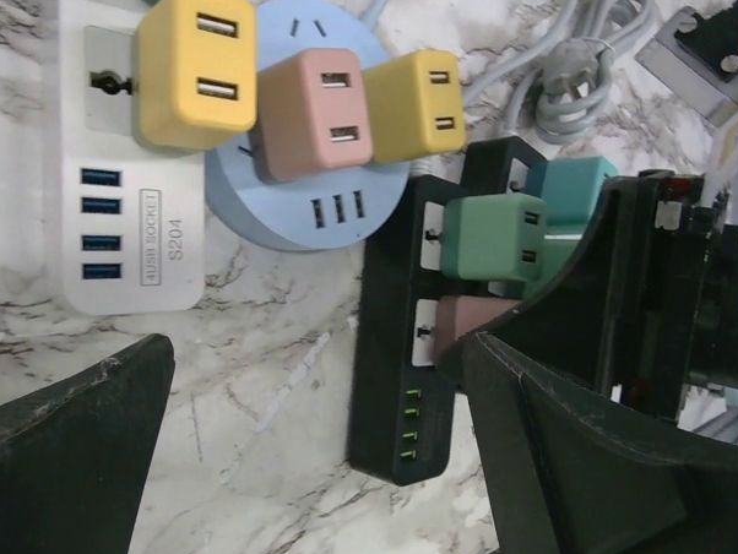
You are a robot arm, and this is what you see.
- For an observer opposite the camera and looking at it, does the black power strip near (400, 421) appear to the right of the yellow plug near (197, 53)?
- No.
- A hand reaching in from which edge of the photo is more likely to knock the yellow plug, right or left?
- Left.
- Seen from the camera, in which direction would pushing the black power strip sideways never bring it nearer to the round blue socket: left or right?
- Right.
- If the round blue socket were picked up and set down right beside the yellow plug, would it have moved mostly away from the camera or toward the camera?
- Toward the camera.
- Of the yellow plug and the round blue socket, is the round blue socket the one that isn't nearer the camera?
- Yes.
